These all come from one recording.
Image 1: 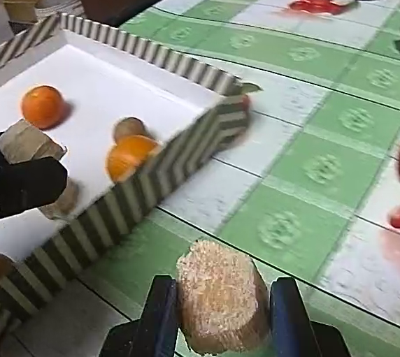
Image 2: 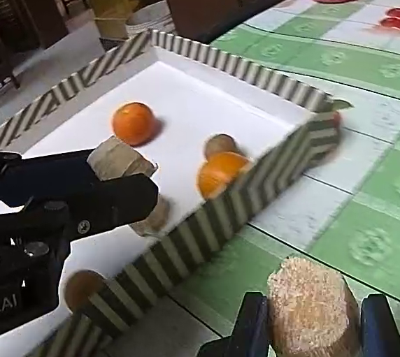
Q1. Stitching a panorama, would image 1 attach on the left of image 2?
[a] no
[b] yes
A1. [a] no

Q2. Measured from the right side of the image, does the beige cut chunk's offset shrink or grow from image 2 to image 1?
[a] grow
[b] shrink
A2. [a] grow

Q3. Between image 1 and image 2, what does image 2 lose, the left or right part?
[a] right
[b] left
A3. [a] right

